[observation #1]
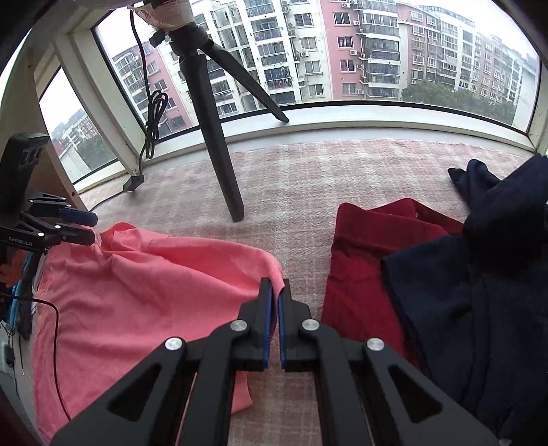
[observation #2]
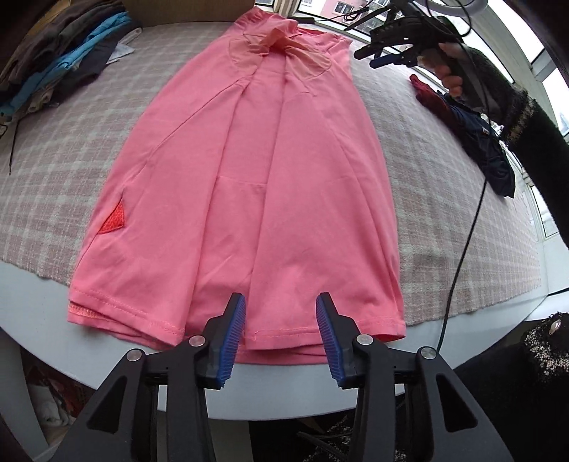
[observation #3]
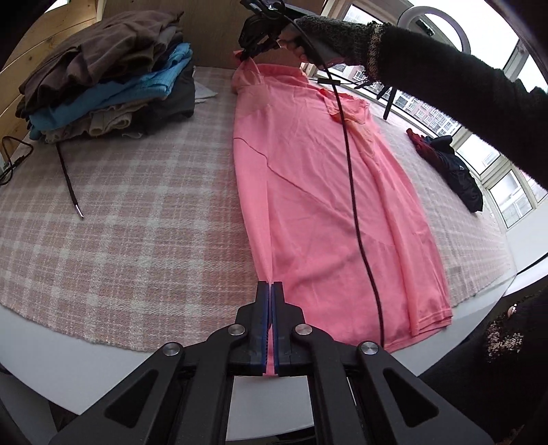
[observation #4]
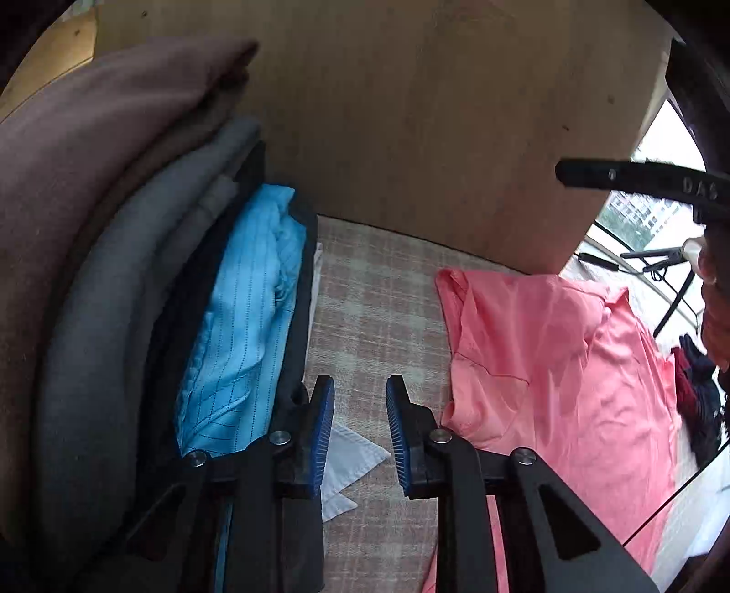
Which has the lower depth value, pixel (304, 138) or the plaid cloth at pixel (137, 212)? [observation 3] plaid cloth at pixel (137, 212)
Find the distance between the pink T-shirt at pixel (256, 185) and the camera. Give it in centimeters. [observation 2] 16.8
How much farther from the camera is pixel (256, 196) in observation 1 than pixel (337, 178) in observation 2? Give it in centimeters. 3.0
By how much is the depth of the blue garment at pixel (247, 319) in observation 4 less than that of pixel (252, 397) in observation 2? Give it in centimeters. 3.6
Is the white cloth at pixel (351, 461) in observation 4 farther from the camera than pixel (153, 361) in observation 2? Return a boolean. true
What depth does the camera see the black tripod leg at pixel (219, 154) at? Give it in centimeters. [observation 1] 16.5
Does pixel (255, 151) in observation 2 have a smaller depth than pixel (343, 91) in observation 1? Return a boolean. true
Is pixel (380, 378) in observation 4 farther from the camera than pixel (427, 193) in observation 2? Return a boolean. false
